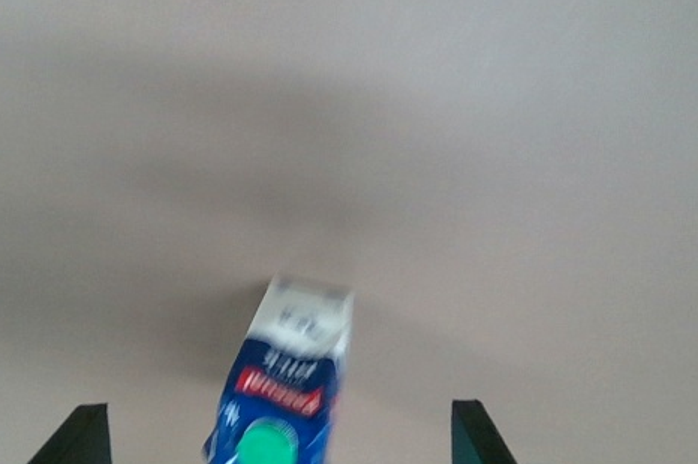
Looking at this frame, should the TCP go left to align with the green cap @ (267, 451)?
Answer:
Yes
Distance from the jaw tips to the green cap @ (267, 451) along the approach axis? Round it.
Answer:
Approx. 0.19 meters.
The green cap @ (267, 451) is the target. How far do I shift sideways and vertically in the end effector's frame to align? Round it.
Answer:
Left: 0.02 meters / down: 0.12 meters.
